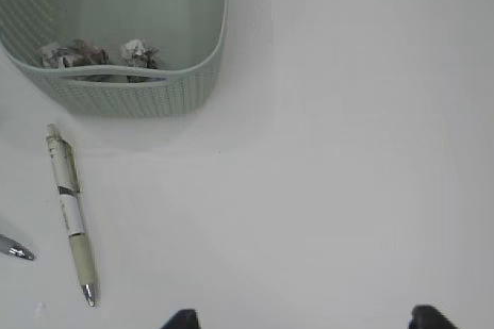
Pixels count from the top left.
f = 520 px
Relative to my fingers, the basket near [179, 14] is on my left.
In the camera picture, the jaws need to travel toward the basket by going up.
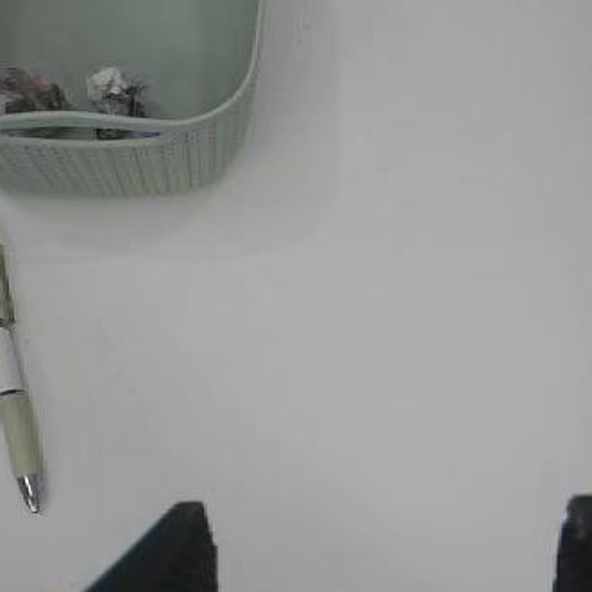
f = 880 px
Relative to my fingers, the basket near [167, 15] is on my left.
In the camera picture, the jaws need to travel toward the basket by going up.
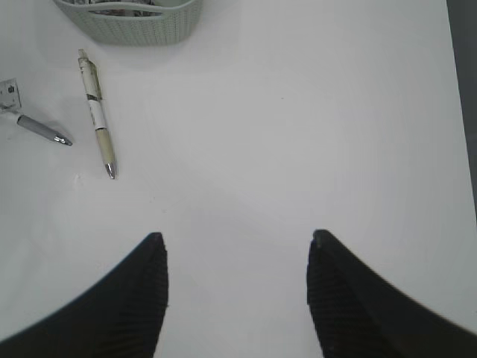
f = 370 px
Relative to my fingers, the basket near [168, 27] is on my left.
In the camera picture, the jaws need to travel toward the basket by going up.
